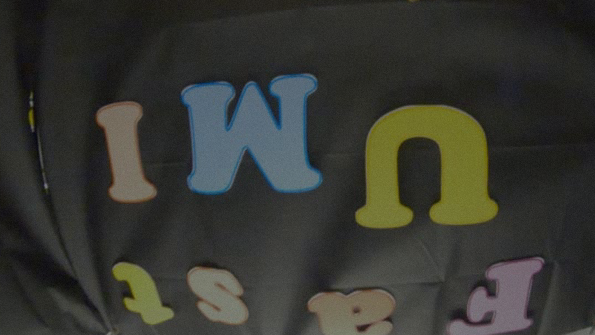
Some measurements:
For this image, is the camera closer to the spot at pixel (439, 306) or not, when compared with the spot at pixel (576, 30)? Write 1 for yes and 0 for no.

0

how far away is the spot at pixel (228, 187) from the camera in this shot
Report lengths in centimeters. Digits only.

89.2

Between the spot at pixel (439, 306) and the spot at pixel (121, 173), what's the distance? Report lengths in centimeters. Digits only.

100.9

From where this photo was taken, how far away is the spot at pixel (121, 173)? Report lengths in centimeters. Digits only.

91.7

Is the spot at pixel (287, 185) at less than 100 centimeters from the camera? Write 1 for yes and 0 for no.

1

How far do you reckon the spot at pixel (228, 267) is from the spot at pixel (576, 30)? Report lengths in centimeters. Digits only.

120.0

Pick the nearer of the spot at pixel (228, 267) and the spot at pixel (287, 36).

spot at pixel (287, 36)

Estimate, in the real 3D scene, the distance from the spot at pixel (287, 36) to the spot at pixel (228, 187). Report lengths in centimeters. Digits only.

44.2

